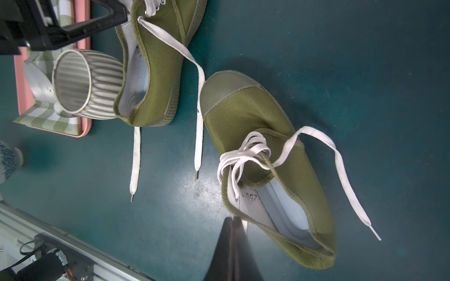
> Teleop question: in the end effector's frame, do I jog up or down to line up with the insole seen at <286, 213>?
down
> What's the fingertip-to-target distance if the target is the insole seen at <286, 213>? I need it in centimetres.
approx. 12.9 centimetres
